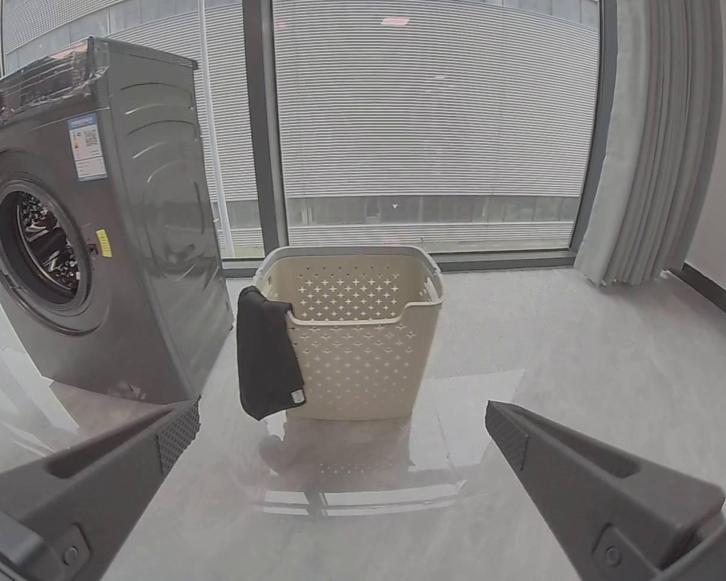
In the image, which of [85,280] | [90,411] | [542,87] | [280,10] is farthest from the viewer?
[542,87]

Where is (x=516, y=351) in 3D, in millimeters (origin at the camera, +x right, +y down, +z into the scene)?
(481, 197, 923)

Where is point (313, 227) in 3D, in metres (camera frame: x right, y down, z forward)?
(-0.210, -0.268, 1.276)

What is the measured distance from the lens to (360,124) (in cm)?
107.0

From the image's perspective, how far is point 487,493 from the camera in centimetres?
56.3

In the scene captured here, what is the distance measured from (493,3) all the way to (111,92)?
131.4cm

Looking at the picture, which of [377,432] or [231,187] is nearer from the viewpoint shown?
[377,432]

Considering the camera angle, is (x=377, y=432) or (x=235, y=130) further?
(x=235, y=130)

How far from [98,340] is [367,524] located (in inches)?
27.62

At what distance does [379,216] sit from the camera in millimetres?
1279

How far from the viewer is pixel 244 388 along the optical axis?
0.597 meters

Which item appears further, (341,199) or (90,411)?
(341,199)

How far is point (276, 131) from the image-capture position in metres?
1.021

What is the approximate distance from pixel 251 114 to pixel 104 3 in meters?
0.874

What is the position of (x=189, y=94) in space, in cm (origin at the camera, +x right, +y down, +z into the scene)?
(-42.5, -47.7, 59.4)

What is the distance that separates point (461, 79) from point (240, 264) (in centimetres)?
120.5

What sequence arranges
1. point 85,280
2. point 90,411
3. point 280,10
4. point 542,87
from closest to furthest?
point 85,280
point 90,411
point 280,10
point 542,87

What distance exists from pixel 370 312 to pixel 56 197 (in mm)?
770

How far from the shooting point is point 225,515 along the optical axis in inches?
19.82

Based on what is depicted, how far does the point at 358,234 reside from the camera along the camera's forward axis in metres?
1.314

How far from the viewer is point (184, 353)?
65.9cm

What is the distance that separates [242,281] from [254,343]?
31.58 inches

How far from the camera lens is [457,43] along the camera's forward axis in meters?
0.926
